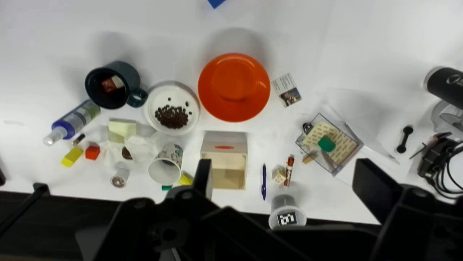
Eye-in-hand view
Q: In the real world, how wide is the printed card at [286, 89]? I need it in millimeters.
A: 52 mm
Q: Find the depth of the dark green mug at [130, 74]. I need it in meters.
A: 0.64 m
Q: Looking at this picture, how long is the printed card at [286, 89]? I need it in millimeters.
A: 81 mm
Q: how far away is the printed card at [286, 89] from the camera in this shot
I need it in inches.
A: 27 in
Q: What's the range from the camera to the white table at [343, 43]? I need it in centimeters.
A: 62 cm
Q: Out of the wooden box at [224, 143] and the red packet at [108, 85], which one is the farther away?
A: the wooden box
